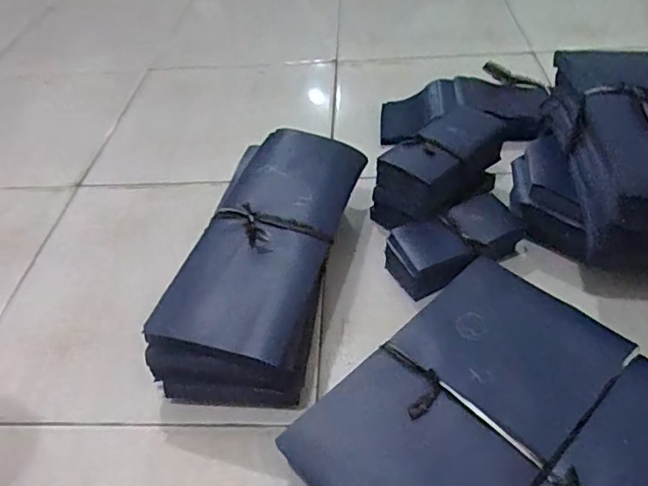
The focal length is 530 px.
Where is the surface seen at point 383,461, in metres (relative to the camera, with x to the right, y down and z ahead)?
(0.052, 0.193, 0.467)

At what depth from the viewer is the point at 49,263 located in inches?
28.39

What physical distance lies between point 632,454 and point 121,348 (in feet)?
1.700

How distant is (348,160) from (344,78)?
504 millimetres

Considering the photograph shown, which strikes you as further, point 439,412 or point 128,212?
point 128,212

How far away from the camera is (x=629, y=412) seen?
46.4 centimetres

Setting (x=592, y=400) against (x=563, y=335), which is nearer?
(x=592, y=400)

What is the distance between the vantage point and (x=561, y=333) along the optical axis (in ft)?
1.750

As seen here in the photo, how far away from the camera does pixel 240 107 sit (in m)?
1.097

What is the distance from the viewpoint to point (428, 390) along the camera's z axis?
486mm

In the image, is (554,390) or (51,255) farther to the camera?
(51,255)

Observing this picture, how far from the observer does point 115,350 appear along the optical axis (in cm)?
60.4

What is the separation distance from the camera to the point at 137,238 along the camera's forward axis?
2.460 feet

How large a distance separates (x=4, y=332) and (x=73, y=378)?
0.414ft

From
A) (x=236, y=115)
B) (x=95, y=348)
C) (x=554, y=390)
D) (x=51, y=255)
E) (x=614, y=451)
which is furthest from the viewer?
(x=236, y=115)

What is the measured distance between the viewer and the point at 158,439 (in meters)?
0.529

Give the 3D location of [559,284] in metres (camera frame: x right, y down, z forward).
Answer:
(0.282, 0.049, 0.627)

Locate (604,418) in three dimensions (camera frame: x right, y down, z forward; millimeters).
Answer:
(246, 153, 459)

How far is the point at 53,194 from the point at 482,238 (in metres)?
0.635

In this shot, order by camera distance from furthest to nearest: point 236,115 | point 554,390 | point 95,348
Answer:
point 236,115
point 95,348
point 554,390

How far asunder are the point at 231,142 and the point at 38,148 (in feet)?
1.417

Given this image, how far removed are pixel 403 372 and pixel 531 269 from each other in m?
0.257

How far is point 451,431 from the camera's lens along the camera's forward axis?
0.469 meters
